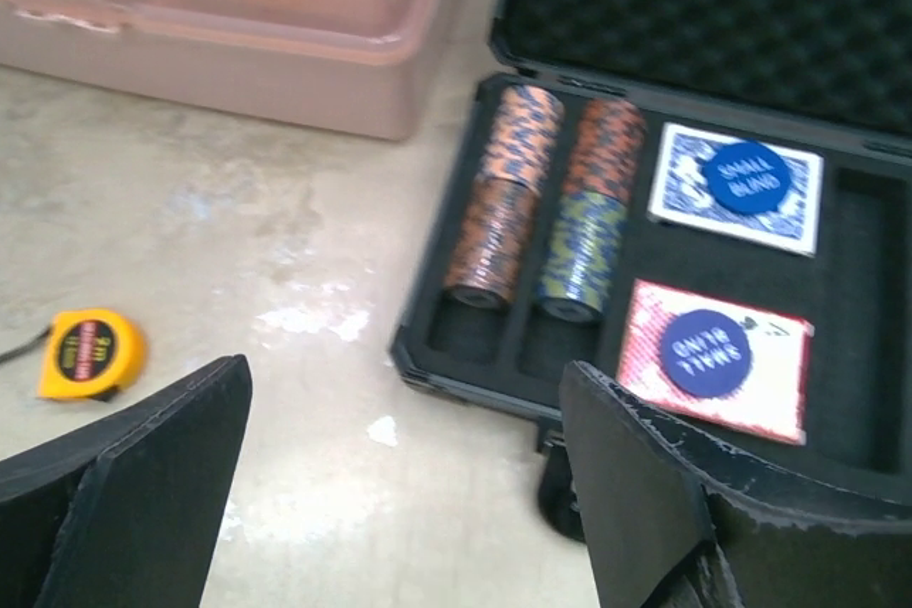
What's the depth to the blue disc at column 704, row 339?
Somewhere near 317 millimeters.
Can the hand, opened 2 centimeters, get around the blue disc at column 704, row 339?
No.
